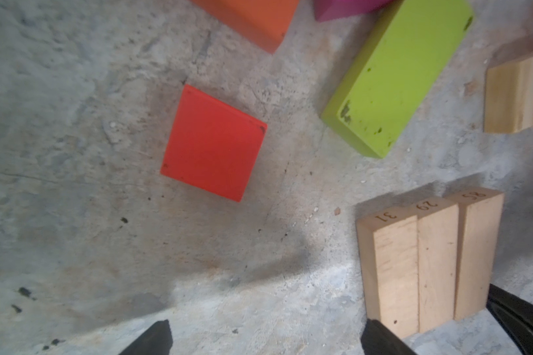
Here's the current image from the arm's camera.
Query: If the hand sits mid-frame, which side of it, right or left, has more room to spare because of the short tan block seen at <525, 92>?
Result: left
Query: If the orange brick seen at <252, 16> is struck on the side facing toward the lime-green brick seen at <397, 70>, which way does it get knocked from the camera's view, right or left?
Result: left
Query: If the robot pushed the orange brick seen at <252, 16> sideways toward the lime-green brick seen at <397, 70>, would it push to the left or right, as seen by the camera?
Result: right
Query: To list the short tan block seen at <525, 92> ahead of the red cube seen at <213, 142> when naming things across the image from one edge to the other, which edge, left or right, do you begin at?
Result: right
